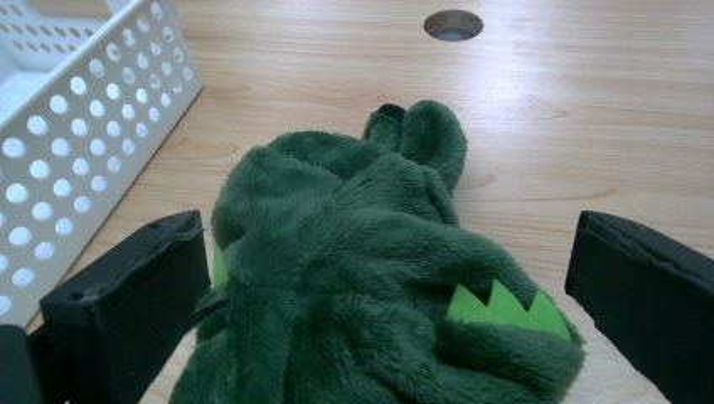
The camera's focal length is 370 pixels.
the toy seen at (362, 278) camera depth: 0.13 m
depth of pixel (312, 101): 0.27 m
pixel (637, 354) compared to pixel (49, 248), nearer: pixel (637, 354)
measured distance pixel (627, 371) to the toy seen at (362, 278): 0.12 m
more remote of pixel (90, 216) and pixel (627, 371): pixel (90, 216)
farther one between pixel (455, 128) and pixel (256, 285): pixel (455, 128)
